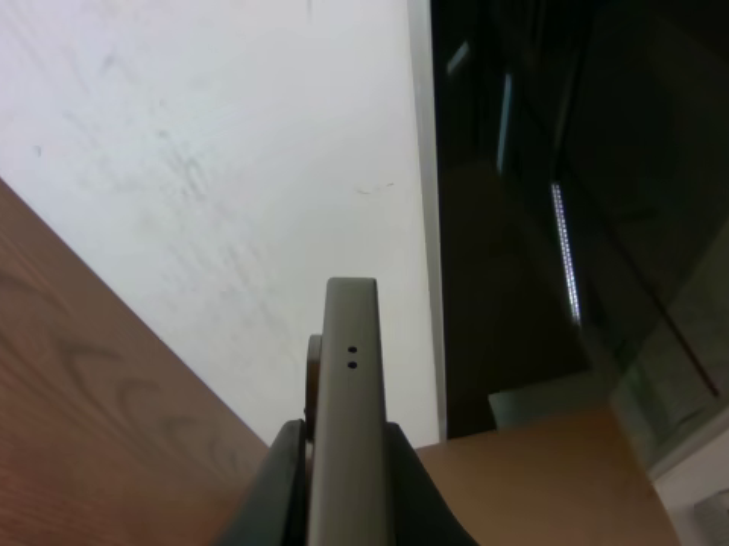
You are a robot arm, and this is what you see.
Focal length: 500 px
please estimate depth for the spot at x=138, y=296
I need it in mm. The depth is 563 mm.
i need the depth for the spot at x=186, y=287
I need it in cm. It's roughly 56.7 cm from the lens.
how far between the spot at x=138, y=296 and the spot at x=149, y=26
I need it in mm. Roughly 319 mm in a straight line.
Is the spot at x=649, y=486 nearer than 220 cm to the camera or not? yes
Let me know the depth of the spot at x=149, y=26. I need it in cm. Approximately 33.8 cm.
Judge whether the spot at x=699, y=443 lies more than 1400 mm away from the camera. yes
